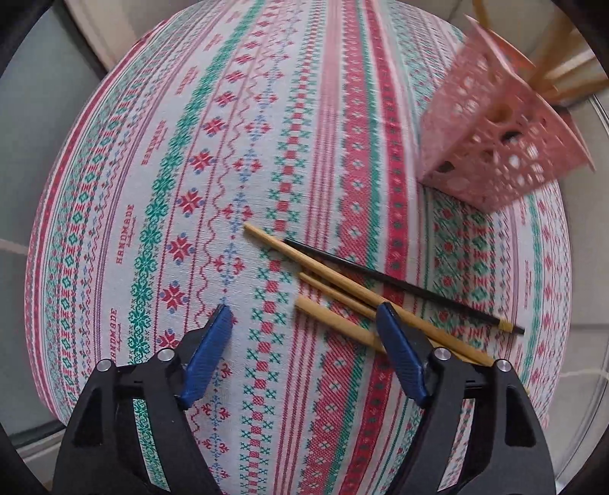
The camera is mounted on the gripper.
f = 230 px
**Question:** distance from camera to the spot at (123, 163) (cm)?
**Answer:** 13.7 centimeters.

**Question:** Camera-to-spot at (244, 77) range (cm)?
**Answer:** 15.2 centimeters.

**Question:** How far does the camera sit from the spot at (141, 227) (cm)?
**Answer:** 12.9 centimeters.

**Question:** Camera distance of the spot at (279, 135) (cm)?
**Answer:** 14.5 centimeters.

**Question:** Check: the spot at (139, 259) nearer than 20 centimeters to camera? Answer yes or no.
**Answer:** Yes.

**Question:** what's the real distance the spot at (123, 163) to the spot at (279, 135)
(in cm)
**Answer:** 12.8 centimeters.

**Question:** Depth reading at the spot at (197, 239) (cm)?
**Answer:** 13.0 centimeters.

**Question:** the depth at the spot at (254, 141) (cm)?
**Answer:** 14.3 centimeters.

